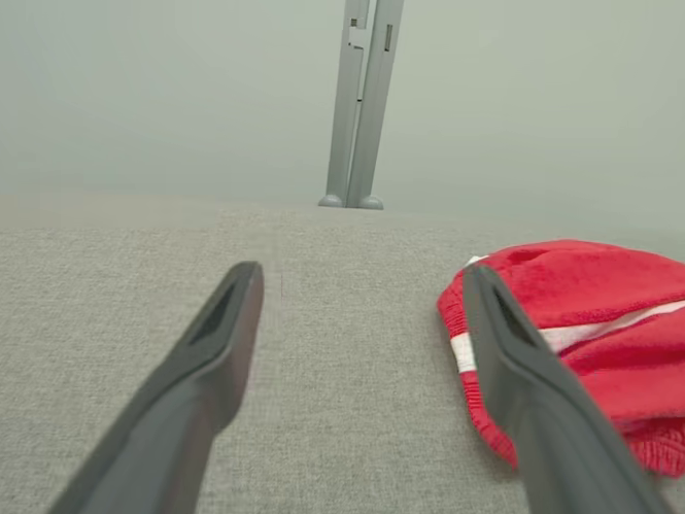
The actual distance between the surface at (319,314) and the surface at (187,221) is close to 154 millimetres.
Taking depth into account, the surface at (163,243) and the surface at (617,328) are 296 millimetres apart.
The picture puts the surface at (163,243) at a depth of 366 millimetres.
